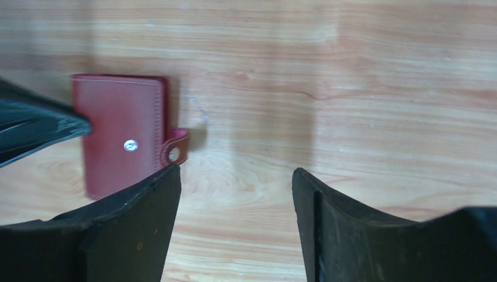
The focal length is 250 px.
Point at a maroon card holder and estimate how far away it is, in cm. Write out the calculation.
Position in the image: (133, 143)
Endpoints: (83, 137), (171, 124)
Apparent size = sqrt((171 - 83)^2 + (137 - 124)^2) = 89 px
True size: about 7.3 cm
Distance from the camera = focal length * true size / apparent size = 250 * 7.3 / 89 = 20.5 cm
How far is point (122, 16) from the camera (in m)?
0.195
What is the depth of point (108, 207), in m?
0.084
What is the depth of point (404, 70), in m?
0.178
